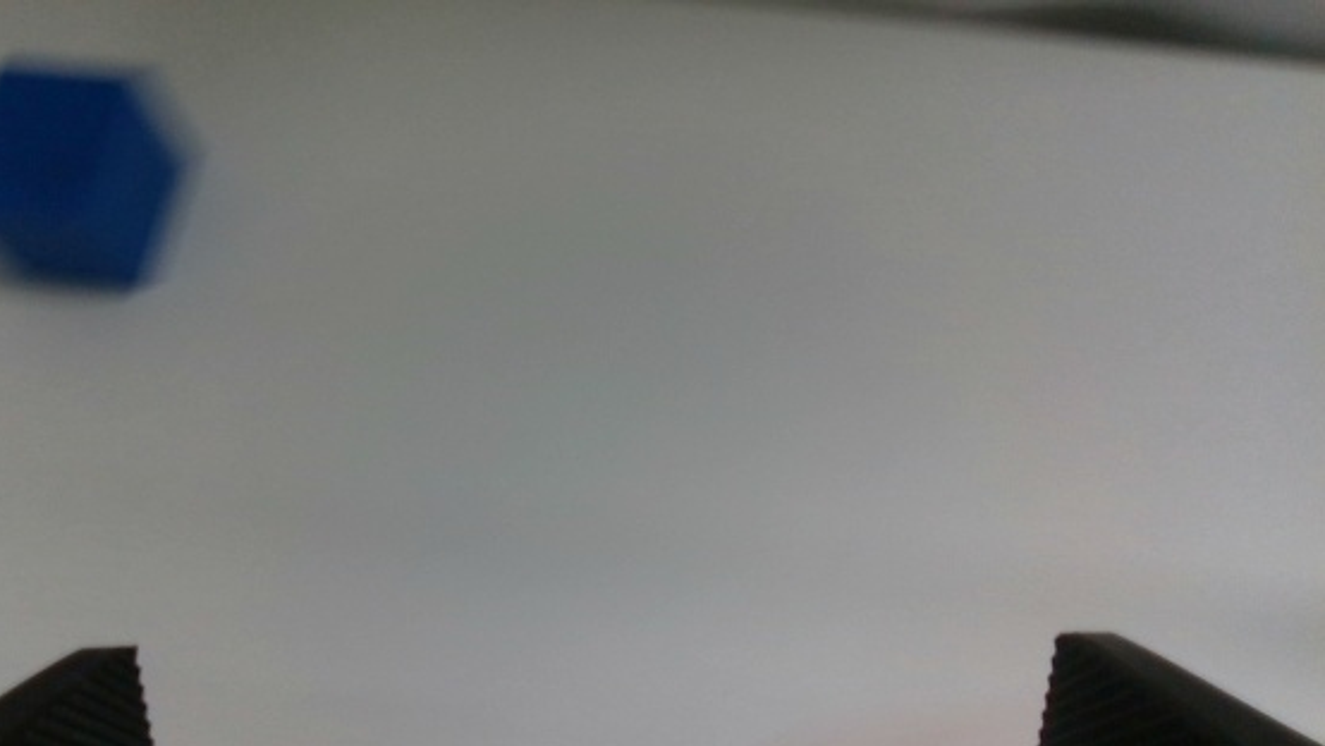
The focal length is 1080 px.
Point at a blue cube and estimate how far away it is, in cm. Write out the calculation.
Pixel: (60, 175)
Edges: (33, 277), (98, 72)
Span in the image = √((98 - 33)² + (277 - 72)²) = 215 px
Actual span ≈ 7.3 cm
Depth = focal length × actual span / span in the image = 1080 × 7.3 / 215 = 36.7 cm
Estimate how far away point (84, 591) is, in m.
0.342
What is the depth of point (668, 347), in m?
0.360
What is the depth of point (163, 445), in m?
0.356
